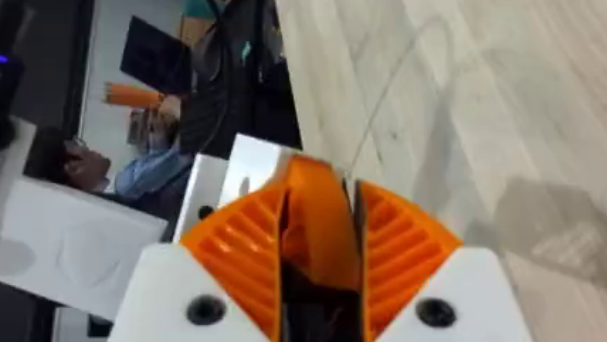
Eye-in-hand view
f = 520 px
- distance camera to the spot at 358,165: 48.2 cm
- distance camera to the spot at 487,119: 33.9 cm
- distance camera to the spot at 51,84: 193.3 cm
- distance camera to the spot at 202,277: 12.1 cm
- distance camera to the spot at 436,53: 39.5 cm
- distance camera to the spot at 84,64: 200.7 cm
